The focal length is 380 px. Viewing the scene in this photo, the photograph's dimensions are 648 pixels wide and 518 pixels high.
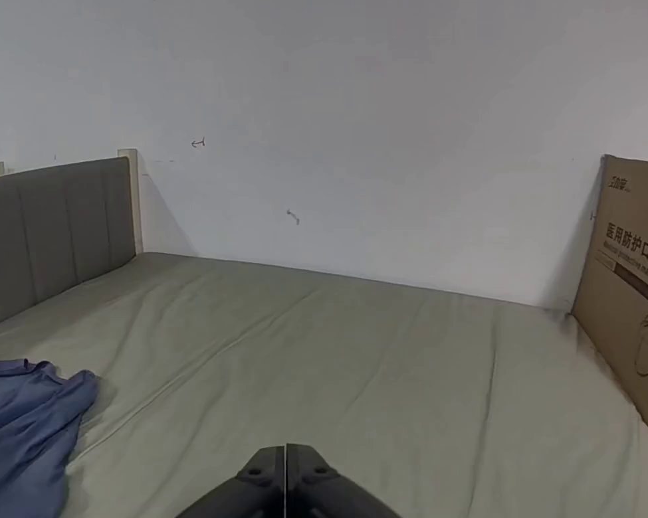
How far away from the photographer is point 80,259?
978mm

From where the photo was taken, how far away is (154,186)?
1.236 meters

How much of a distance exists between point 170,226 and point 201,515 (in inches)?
52.02

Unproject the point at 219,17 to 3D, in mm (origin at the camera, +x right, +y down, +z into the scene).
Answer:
(-308, -783, 1026)

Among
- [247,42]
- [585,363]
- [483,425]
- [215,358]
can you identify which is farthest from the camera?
[247,42]

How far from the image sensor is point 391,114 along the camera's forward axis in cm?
102.9

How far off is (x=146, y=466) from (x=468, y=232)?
100.8cm

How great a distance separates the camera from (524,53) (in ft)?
2.939

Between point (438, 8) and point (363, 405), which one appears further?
point (438, 8)

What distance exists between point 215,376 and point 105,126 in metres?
1.119

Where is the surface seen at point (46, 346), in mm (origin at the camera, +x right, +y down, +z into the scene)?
(-574, 173, 626)

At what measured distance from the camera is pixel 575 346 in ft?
2.725

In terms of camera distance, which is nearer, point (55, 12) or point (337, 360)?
point (337, 360)

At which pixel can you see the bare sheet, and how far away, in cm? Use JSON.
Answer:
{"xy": [401, 404], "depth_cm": 58.3}

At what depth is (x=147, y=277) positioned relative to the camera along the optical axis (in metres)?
1.043

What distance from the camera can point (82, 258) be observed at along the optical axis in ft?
3.226

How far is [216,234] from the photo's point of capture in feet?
4.072

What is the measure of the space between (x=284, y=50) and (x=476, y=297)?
3.072 feet
